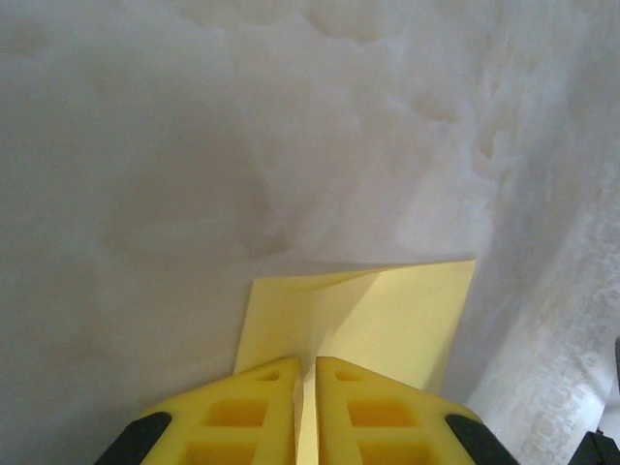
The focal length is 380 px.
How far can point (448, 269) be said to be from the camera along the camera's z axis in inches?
5.10

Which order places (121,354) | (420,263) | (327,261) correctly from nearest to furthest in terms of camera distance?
1. (121,354)
2. (327,261)
3. (420,263)

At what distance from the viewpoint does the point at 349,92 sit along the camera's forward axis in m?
0.081

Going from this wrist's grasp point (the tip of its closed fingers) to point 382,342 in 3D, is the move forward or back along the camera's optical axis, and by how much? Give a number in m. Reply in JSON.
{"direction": "forward", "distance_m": 0.021}

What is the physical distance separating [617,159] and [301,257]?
24.8cm

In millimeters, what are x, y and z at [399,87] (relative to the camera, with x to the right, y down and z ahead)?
(23, -35, 91)

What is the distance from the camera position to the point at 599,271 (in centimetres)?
28.0

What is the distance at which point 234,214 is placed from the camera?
71mm

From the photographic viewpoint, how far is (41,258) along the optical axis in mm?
53

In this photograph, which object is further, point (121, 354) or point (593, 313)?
point (593, 313)

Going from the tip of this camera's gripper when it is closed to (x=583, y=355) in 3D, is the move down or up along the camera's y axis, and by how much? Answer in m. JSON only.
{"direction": "down", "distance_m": 0.071}

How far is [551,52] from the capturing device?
13.6cm

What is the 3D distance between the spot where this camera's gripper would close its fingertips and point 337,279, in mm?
25

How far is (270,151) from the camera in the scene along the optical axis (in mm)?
73

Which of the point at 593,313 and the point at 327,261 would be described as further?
the point at 593,313

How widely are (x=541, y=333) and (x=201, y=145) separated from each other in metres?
0.239

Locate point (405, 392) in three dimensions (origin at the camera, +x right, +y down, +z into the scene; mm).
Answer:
(19, 29, 71)

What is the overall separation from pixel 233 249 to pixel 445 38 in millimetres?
76

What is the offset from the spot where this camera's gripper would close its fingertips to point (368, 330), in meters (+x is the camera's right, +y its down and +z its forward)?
(0.018, -0.007, 0.015)

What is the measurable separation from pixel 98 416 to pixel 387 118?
8.5 cm

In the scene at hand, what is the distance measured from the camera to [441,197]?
0.115 m

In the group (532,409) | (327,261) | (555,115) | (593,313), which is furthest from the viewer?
(593,313)

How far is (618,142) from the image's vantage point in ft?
0.732

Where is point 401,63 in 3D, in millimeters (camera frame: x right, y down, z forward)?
(23, -40, 89)

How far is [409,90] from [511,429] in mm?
244

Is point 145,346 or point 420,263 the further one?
point 420,263
